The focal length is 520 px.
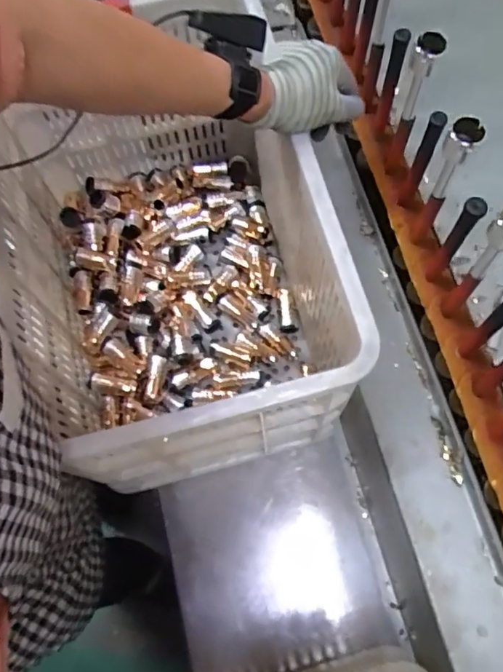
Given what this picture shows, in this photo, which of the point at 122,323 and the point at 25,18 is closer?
the point at 25,18

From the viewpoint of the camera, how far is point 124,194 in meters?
0.87

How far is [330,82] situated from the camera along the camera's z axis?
55.2 cm

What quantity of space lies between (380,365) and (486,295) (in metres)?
0.16

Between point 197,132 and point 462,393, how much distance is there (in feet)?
1.89

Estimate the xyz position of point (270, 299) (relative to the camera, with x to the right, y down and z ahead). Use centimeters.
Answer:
(3.0, -5.4, 79.6)

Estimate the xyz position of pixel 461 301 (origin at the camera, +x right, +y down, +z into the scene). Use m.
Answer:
(0.238, -0.039, 0.582)

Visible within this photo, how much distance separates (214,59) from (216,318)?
0.37 meters

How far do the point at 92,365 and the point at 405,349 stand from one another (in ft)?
1.47

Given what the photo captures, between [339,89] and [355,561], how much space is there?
1.933 feet

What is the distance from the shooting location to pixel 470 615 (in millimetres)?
500

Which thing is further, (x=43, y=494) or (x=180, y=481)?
(x=180, y=481)

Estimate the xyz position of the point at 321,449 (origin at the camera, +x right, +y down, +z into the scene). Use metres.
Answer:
(0.103, 0.166, 0.740)

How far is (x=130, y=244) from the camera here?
821mm

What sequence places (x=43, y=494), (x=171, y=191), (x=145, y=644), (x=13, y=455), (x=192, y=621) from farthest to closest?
1. (x=145, y=644)
2. (x=171, y=191)
3. (x=192, y=621)
4. (x=43, y=494)
5. (x=13, y=455)

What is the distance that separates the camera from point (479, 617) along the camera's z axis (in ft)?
1.64

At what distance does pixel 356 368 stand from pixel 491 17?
0.65 meters

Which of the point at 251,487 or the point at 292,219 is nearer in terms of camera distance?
the point at 251,487

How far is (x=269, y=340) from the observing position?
2.544 feet

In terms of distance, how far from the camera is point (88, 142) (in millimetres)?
823

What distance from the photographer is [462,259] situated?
2.152ft

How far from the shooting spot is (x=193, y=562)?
28.66 inches

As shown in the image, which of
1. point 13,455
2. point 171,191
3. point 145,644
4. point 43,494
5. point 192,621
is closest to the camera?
point 13,455
